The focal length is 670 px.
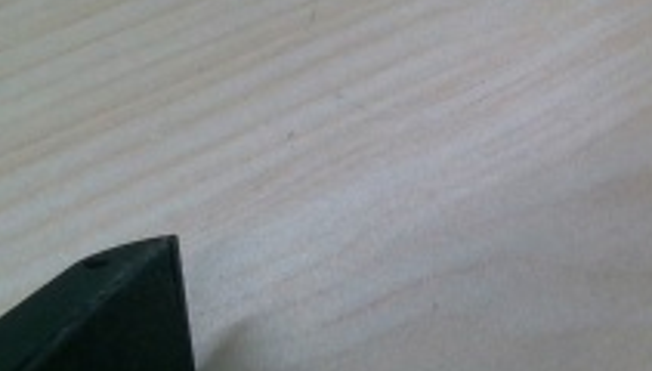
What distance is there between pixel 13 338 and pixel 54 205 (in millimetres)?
58

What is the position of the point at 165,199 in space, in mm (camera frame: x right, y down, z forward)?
(-26, 3, 119)

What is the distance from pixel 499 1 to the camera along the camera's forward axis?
0.422 ft

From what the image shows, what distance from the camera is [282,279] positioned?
108 mm

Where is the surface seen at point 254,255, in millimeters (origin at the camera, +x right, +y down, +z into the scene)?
(-11, 11, 111)

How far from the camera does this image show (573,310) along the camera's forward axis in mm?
96

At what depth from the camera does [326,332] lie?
0.103 m

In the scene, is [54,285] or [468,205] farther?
[468,205]

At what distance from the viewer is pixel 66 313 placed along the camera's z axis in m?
0.071

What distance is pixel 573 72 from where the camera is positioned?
0.385 feet

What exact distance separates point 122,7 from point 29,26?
0.059 feet

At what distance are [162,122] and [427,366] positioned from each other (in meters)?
0.065

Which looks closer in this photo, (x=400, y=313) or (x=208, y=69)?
(x=400, y=313)

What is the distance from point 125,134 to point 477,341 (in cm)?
7.2

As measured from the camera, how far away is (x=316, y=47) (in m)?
0.130

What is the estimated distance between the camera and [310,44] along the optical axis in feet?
0.429

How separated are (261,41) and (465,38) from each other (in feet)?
0.127

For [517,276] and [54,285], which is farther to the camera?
[517,276]

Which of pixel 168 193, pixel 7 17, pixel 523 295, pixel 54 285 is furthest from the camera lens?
pixel 7 17

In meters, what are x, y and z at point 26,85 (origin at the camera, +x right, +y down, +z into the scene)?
(-0.054, -0.018, 0.137)

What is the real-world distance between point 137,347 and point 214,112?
0.057 metres

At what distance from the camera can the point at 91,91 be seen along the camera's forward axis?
13.4 centimetres

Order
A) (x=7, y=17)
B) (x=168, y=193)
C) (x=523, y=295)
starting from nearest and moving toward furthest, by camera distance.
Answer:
(x=523, y=295), (x=168, y=193), (x=7, y=17)
